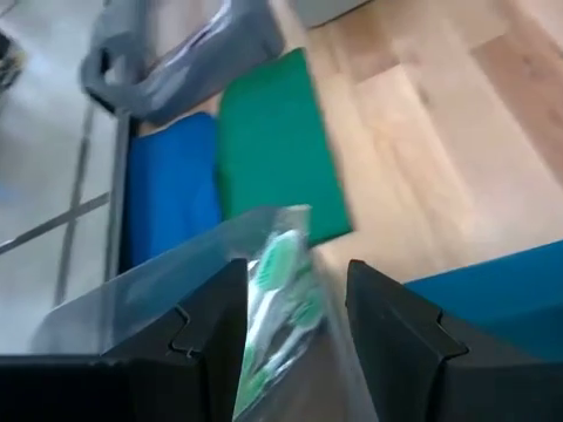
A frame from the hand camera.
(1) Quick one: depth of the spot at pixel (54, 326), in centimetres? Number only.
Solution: 24
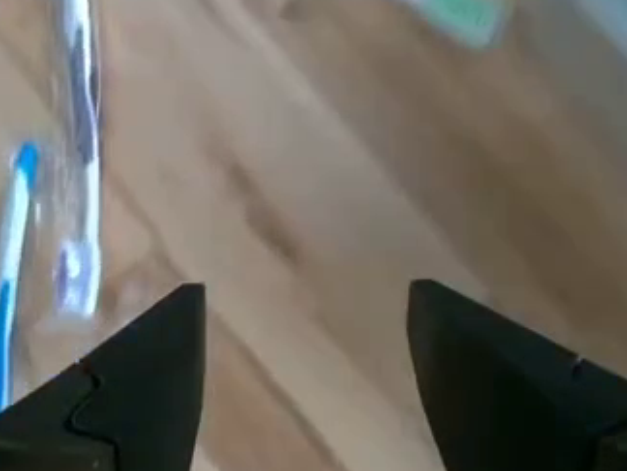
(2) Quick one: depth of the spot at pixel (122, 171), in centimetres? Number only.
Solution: 26
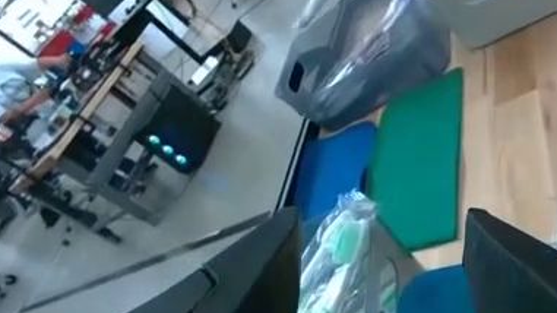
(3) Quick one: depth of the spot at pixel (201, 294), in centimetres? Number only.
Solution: 7
